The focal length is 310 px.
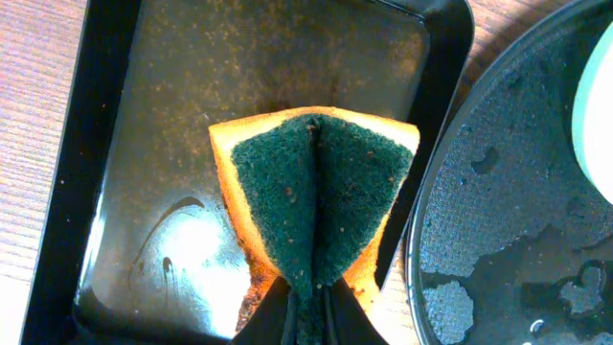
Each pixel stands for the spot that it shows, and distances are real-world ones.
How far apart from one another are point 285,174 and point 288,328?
3.5 cm

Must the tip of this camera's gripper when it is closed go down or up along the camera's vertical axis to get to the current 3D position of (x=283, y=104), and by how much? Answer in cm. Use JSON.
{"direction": "up", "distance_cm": 7.7}

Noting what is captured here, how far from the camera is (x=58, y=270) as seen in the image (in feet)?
0.578

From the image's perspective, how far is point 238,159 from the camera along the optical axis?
0.076 metres

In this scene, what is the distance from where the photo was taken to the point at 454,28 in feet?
0.595

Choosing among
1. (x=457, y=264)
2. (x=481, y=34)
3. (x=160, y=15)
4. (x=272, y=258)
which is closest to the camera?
(x=272, y=258)

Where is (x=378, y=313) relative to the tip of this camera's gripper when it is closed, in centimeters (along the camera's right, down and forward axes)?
(5.4, 7.2, 13.9)

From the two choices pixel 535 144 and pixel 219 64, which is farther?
pixel 535 144

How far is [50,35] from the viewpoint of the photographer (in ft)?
0.571

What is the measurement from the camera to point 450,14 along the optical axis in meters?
0.179

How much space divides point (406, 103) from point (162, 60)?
0.506 ft

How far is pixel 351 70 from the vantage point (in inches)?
7.79

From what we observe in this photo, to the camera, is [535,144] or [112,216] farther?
[535,144]

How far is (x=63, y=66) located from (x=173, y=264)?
135mm

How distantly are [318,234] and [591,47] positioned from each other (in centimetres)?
25.5

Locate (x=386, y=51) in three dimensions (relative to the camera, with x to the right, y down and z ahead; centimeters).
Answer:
(4.9, -7.8, 19.9)

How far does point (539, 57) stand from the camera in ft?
0.693

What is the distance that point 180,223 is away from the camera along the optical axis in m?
0.200

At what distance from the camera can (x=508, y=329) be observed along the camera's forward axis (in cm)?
25.0

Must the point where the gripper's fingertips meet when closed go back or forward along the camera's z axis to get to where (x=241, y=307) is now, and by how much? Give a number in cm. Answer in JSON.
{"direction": "forward", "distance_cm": 11.7}

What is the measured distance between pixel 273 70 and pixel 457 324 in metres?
0.234

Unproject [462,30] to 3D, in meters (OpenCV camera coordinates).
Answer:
(0.087, -0.081, 0.175)

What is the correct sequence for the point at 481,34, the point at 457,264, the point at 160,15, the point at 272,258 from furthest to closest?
the point at 457,264 → the point at 481,34 → the point at 160,15 → the point at 272,258

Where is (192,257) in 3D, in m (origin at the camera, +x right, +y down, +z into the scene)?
(-0.078, 0.056, 0.205)

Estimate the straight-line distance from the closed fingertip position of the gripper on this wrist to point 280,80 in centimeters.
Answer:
13.5

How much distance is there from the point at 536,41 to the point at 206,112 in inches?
8.61

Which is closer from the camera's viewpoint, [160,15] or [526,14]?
[160,15]
